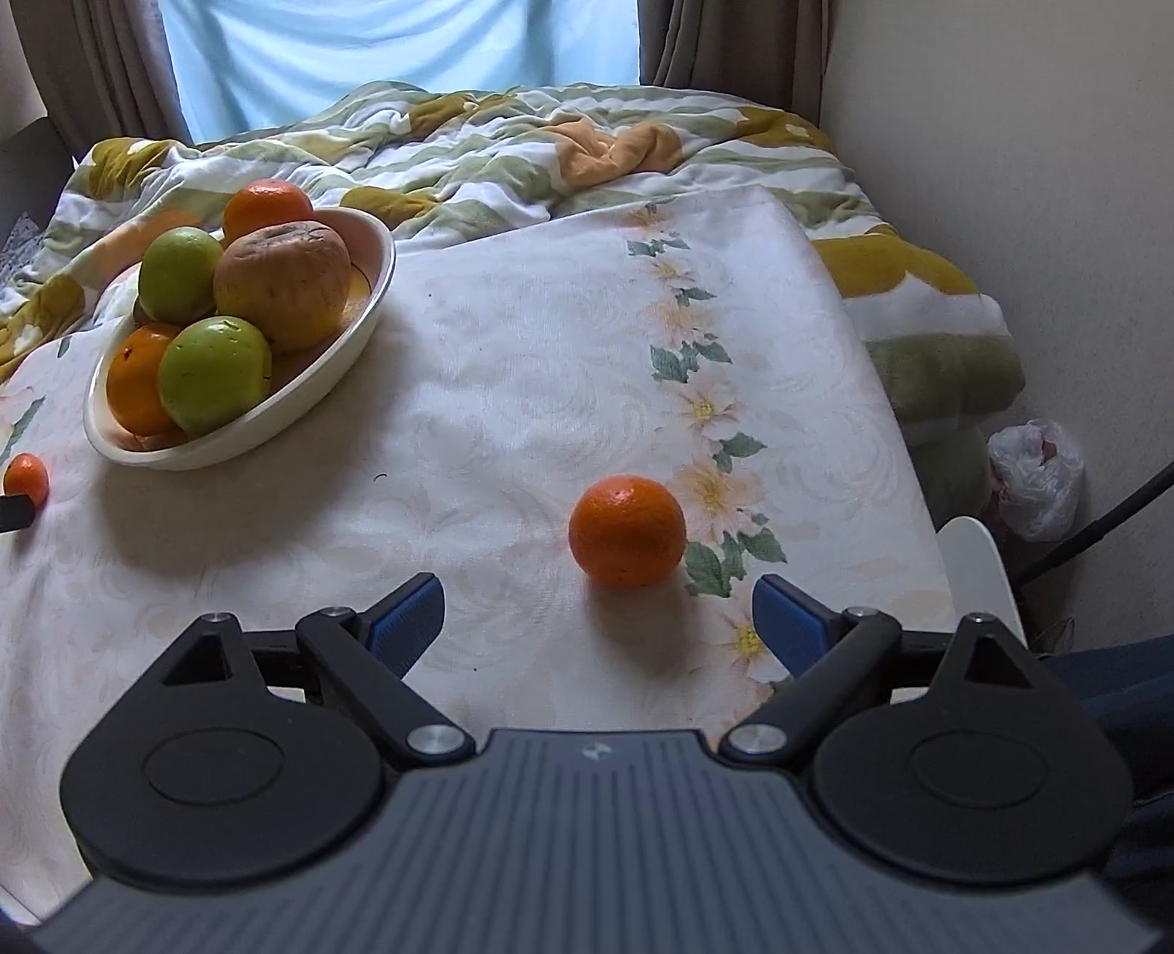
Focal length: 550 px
<question>If a crop box centered on the green apple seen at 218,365 were slid until it was centered on the small orange seen at 625,531, would it slide right or left?</question>
<answer>right</answer>
<question>Bucketing x into two bins where bin 0 is the left half, which does the green apple fall in, column 1 or column 0?</question>
<answer>column 0</answer>
<question>If motion from the small orange seen at 625,531's position to the yellowish fruit seen at 283,279's position continued one more equal step, would it end up to the left or right of the yellowish fruit seen at 283,279?</question>
<answer>left</answer>
